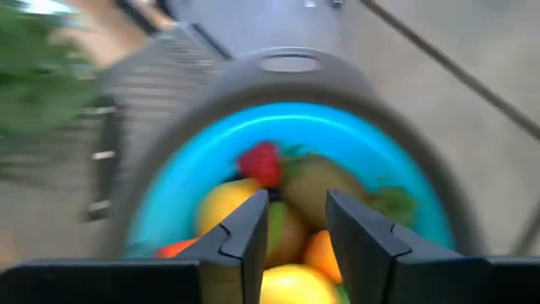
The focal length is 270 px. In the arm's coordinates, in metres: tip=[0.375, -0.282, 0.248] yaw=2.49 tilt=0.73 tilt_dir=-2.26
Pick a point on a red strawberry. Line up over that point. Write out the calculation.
Red strawberry: at (262, 162)
Spot straight below the gripper: (288, 218)
Error right in the picture ≈ -0.017 m
Error up in the picture ≈ 0.035 m
Picture right, in the arm's axes = (cos(yaw), sin(yaw)) = (cos(2.49), sin(2.49)) = (-0.795, 0.606)
Picture up, in the arm's axes = (-sin(yaw), cos(yaw)) = (-0.606, -0.795)
Move = error right × picture right + error up × picture up = -0.017 × (-0.795, 0.606) + 0.035 × (-0.606, -0.795) = (-0.008, -0.038) m
Goal = tip + move = (0.375, -0.282) + (-0.008, -0.038) = (0.367, -0.320) m
Length of the move = √((-0.008)² + (-0.038)²) = 0.039 m
Lined up before the move (within 0.02 m)? 0.039 ≥ 0.02, so no
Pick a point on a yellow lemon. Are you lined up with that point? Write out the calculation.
Yellow lemon: at (221, 207)
Spot straight below the gripper: (288, 218)
Error right in the picture ≈ -0.042 m
Error up in the picture ≈ 0.008 m
Picture right, in the arm's axes = (cos(yaw), sin(yaw)) = (cos(2.49), sin(2.49)) = (-0.795, 0.606)
Picture up, in the arm's axes = (-sin(yaw), cos(yaw)) = (-0.606, -0.795)
Move = error right × picture right + error up × picture up = -0.042 × (-0.795, 0.606) + 0.008 × (-0.606, -0.795) = (0.029, -0.032) m
Goal = tip + move = (0.375, -0.282) + (0.029, -0.032) = (0.404, -0.314) m
Length of the move = √(0.029² + (-0.032)²) = 0.043 m
Lined up (within 0.02 m)? 0.043 ≥ 0.02, so no
